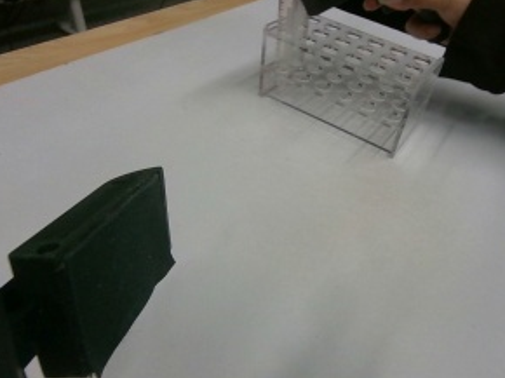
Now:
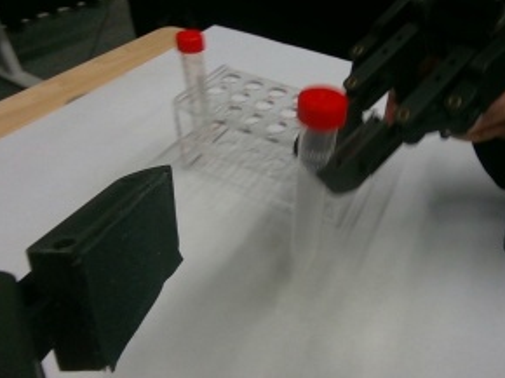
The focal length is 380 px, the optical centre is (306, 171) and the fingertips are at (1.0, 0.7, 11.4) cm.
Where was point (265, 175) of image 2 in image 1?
[336, 103]
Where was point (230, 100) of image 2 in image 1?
[313, 35]
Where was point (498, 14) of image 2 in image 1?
out of view
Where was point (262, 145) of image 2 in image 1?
[339, 73]
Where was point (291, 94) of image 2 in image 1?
[366, 39]
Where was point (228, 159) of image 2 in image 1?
[304, 87]
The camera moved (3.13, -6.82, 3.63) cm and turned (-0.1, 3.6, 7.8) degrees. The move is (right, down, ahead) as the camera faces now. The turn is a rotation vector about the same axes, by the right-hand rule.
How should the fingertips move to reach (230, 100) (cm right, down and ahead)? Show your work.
Same point in image 1: (313, 35)
Lens distortion: small
With the camera's turn undone = (313, 35) rotated by (0.1, -3.6, -7.8) degrees = (271, 36)
Parallax in y = 36 - 100 = -64 px
Pixels from centre = 36 - 171 = -135 px
Depth = (focal length * move down - pixels from centre * move ahead) / parallax = (380 * (-6.82) - (-135) * 3.63) / (-64) = (-2591.6 - (-490.05)) / (-64) = -2101.55 / (-64) = 32.8 cm
Right of the camera = (x - centre x) * depth / focal length = (230 - 306) * 32.8 / 380 = -6.6 cm
Down from the camera = (y - centre y) * depth / focal length = (100 - 171) * 32.8 / 380 = -6.1 cm
From the fingertips = (right, down, depth) - fingertips = (-6.6, -6.1, 32.8) - (1.0, 0.7, 11.4) = (-7.6, -6.8, 21.4) cm
If I closed now, would that point be between the fingertips? no
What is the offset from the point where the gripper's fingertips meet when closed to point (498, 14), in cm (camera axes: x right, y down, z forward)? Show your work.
Same point in image 1: out of view, so can't triangulate
Estimated depth ~ 17.1 cm
Right of the camera = (x - centre x) * depth / focal length = (498 - 306) * 17.1 / 380 = 8.6 cm
Down from the camera = (y - centre y) * depth / focal length = (14 - 171) * 17.1 / 380 = -7.1 cm
From the fingertips = (right, down, depth) - fingertips = (8.6, -7.1, 17.1) - (1.0, 0.7, 11.4) = (7.6, -7.8, 5.7) cm
If I closed now, would that point be between the fingertips? no
